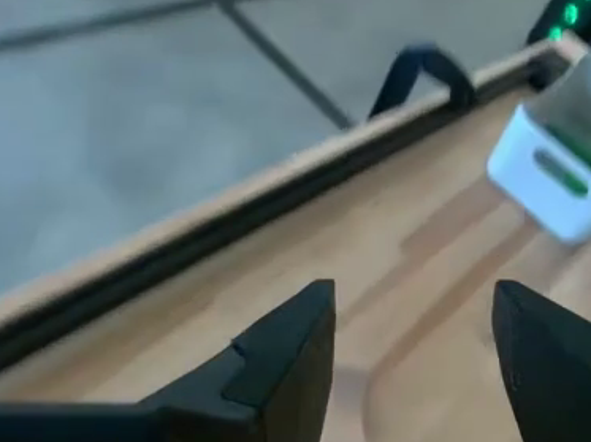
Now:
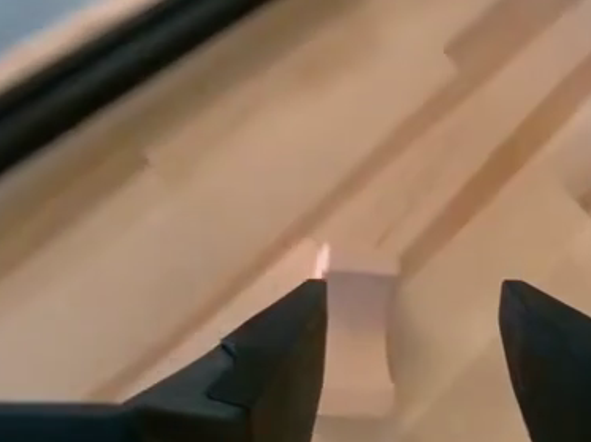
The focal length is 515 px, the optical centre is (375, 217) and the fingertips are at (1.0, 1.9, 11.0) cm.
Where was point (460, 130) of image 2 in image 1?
[407, 294]
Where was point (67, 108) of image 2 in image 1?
[152, 277]
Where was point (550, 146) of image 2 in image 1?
[464, 307]
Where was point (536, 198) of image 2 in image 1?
[456, 340]
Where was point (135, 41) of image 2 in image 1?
[195, 241]
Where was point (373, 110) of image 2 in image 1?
[353, 278]
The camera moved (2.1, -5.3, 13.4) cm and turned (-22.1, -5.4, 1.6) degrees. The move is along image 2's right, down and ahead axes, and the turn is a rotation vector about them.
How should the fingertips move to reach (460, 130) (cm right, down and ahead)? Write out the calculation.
Match in image 1: (407, 294)
Lens distortion: small
Corrected for the turn = (407, 294) rotated by (22.1, 5.4, -1.6) degrees = (457, 90)
Parallax in y = 90 − 130 = -40 px
Pixels from centre = 90 − 217 = -127 px
Depth = (focal length × move down − pixels from centre × move ahead) / parallax = (515 × (-5.3) − (-127) × 13.4) / (-40) = (-2729.5 − (-1701.8)) / (-40) = -1027.7 / (-40) = 25.7 cm
Right of the camera = (x − centre x) × depth / focal length = (460 − 375) × 25.7 / 515 = 4.2 cm
Down from the camera = (y − centre y) × depth / focal length = (130 − 217) × 25.7 / 515 = -4.3 cm
Offset = (right, down, depth) − fingertips = (4.2, -4.3, 25.7) − (1.0, 1.9, 11.0) = (3.2, -6.2, 14.7) cm
Would the fingertips close on that exact spot? no
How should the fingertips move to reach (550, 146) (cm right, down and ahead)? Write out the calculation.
Match in image 1: (464, 307)
Lens distortion: small
Corrected for the turn = (464, 307) rotated by (22.1, 5.4, -1.6) degrees = (516, 102)
Parallax in y = 102 − 146 = -44 px
Pixels from centre = 102 − 217 = -115 px
Depth = (focal length × move down − pixels from centre × move ahead) / parallax = (515 × (-5.3) − (-115) × 13.4) / (-44) = (-2729.5 − (-1541)) / (-44) = -1188.5 / (-44) = 27.0 cm
Right of the camera = (x − centre x) × depth / focal length = (550 − 375) × 27.0 / 515 = 9.2 cm
Down from the camera = (y − centre y) × depth / focal length = (146 − 217) × 27.0 / 515 = -3.7 cm
Offset = (right, down, depth) − fingertips = (9.2, -3.7, 27.0) − (1.0, 1.9, 11.0) = (8.2, -5.6, 16.0) cm
Would the fingertips close on that exact spot? no
